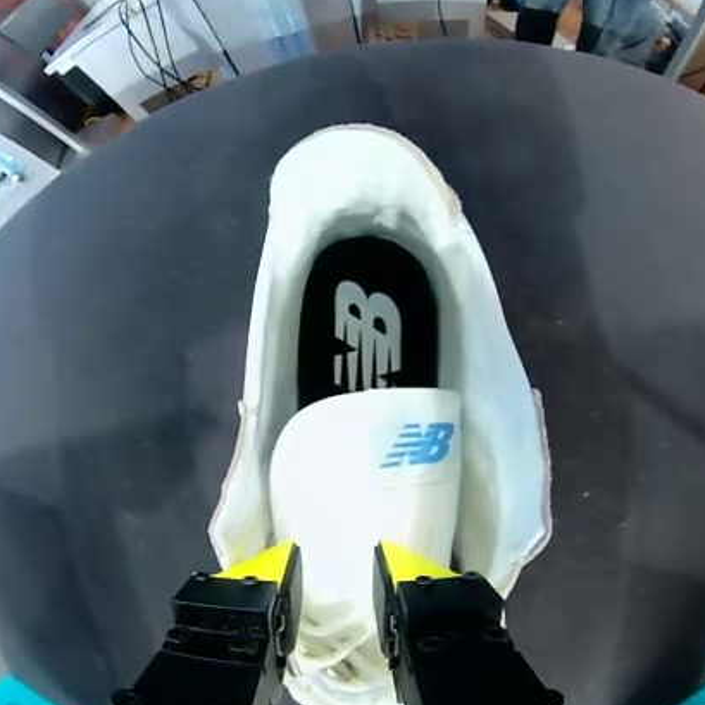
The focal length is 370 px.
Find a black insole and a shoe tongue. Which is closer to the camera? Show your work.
Black insole: pixel (369, 335), depth ≈ 15.1 cm
Shoe tongue: pixel (366, 462), depth ≈ 10.8 cm
Compare the depths: 10.8 < 15.1
Closer to the camera: shoe tongue
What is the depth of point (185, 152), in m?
0.223
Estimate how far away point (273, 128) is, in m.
0.210
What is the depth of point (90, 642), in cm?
22.7
